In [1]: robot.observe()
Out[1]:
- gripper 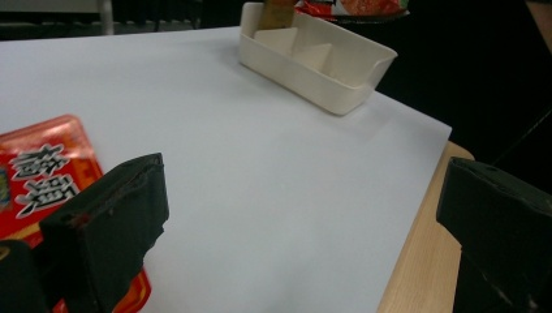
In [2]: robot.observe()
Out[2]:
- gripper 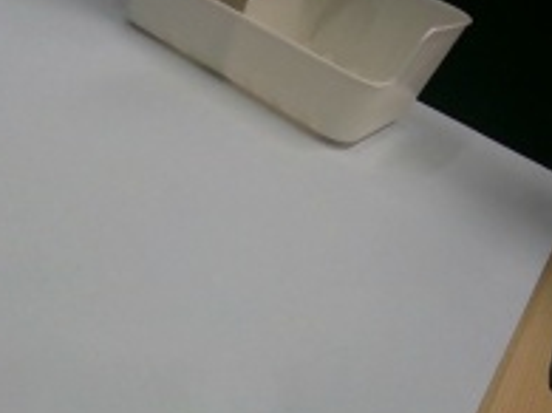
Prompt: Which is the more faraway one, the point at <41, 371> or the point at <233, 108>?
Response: The point at <233, 108>, it's more distant.

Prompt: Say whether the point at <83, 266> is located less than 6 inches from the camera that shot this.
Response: nope

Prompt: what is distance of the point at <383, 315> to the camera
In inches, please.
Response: It's 11.7 inches away.

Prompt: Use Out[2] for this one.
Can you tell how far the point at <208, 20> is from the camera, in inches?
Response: Close to 17.3 inches.

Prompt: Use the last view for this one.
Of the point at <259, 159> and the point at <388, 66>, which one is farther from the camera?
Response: Probably the point at <388, 66>.

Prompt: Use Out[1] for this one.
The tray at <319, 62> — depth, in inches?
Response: Somewhere near 19.8 inches.

